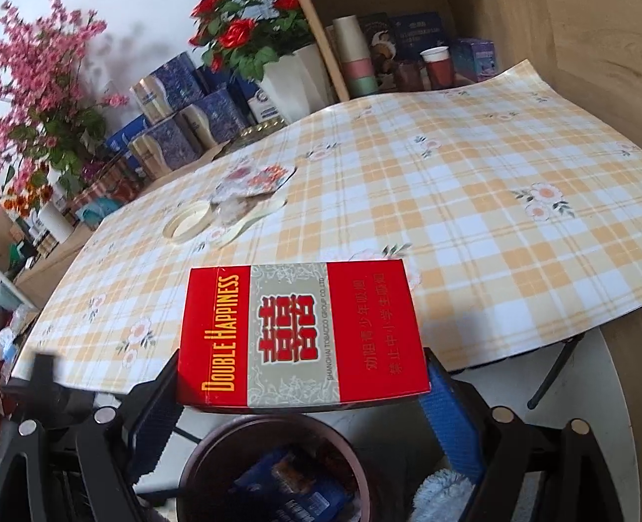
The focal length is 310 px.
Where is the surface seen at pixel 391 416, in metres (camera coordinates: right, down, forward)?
(0.160, 0.342, 0.603)

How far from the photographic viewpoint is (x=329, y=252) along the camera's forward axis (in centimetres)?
29.5

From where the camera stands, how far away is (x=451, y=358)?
0.592 feet

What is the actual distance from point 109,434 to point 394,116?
566mm

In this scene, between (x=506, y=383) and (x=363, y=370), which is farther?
(x=506, y=383)

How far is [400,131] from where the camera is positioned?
0.443 metres

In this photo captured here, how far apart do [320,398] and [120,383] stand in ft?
0.931

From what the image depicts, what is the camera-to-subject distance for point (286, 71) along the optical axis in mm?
555

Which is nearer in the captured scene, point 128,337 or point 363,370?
point 363,370

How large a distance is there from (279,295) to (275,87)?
2.053ft

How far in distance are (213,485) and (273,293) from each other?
1.345 feet

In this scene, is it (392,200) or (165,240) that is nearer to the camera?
(392,200)

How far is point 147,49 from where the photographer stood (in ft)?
2.461

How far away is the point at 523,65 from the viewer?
459 mm

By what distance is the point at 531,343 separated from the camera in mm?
164

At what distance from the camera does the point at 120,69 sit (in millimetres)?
784

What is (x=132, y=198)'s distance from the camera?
86.2 cm

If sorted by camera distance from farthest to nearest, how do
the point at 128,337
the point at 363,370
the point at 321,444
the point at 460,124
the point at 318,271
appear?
the point at 460,124
the point at 321,444
the point at 128,337
the point at 318,271
the point at 363,370

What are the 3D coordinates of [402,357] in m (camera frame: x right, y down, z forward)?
(0.028, 0.033, 0.099)

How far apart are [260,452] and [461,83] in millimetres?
888

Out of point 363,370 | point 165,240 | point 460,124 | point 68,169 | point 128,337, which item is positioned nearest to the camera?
point 363,370

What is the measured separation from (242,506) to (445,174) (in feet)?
1.782

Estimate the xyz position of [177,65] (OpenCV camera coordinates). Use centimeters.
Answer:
(-39.9, -56.5, 67.4)
